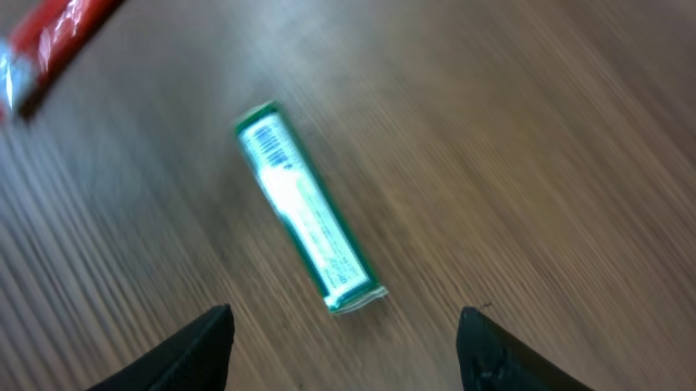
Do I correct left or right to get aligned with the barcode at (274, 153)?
left
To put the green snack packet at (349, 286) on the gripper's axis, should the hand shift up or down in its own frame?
down
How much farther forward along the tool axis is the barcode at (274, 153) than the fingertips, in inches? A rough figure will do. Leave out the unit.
3
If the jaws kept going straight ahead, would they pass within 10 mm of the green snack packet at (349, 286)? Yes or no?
no
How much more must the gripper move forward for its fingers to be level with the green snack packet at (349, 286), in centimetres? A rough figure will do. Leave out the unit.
4
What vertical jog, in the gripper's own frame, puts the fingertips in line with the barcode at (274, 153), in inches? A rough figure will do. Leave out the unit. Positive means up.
1
